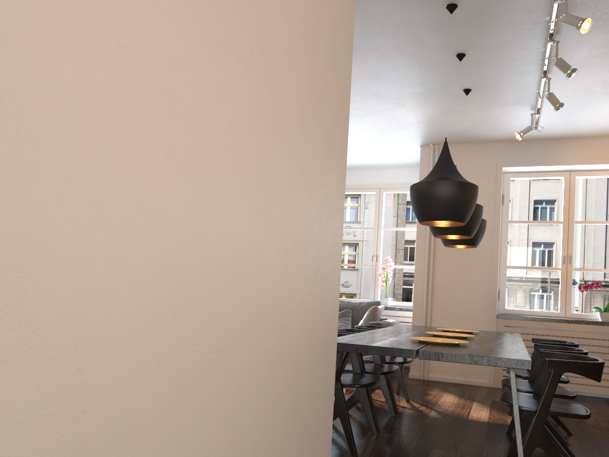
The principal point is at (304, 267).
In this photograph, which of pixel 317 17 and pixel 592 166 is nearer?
pixel 317 17

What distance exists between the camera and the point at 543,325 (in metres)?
5.74

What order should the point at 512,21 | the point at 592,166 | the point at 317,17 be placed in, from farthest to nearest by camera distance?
1. the point at 592,166
2. the point at 512,21
3. the point at 317,17

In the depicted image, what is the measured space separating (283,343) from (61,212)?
57cm

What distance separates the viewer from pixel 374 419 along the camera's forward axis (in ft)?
12.0

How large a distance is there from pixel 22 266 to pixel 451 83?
4.58 metres

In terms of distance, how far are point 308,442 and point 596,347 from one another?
5.39 meters

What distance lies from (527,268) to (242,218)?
19.3 feet

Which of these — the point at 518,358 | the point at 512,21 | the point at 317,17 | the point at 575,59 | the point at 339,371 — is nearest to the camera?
the point at 317,17

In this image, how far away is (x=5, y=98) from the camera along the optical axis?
0.43 meters

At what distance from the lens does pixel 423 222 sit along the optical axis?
3362 millimetres

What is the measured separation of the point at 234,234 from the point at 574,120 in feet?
17.7

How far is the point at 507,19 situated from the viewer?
343cm

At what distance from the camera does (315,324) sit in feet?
3.77

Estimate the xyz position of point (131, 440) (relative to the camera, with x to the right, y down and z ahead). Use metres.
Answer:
(-0.19, 0.19, 0.59)

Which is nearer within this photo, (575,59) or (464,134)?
(575,59)

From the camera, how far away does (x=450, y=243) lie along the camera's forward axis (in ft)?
14.6

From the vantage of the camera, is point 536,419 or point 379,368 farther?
point 379,368

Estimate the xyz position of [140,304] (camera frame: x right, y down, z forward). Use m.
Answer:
(-0.19, 0.04, 0.60)

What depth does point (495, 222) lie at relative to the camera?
5983 millimetres

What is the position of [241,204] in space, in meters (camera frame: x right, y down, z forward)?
(-0.10, -0.10, 0.81)

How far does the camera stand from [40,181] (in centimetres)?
46

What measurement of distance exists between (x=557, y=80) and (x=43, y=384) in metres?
4.77
